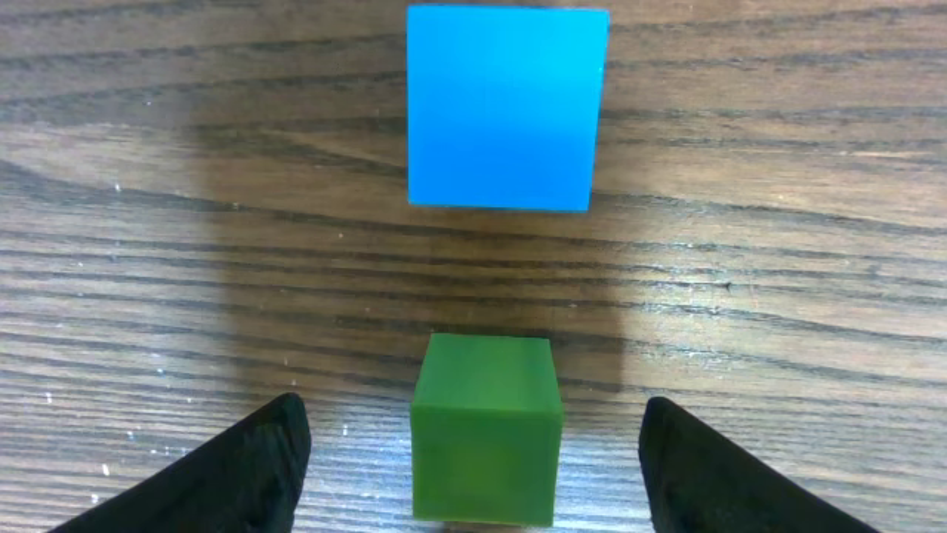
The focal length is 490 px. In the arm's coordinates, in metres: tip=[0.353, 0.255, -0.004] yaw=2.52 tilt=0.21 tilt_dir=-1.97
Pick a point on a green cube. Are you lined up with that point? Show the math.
Green cube: pixel (487, 422)
Spot straight below the gripper: (472, 420)
Offset right in the image: about 0.002 m
Offset up in the image: about 0.010 m
Image right, in the arm's axes = (cos(yaw), sin(yaw)) = (cos(2.52), sin(2.52)) = (-0.813, 0.582)
Image up, in the arm's axes = (-sin(yaw), cos(yaw)) = (-0.582, -0.813)
Move = offset right * image right + offset up * image up = 0.002 * (-0.813, 0.582) + 0.010 * (-0.582, -0.813) = (-0.007, -0.007) m
New position = tip + move = (0.353, 0.255) + (-0.007, -0.007) = (0.346, 0.248) m
Distance to move = sqrt((-0.007)^2 + (-0.007)^2) = 0.010 m
Lined up (within 0.02 m)? 0.010 < 0.02, so yes
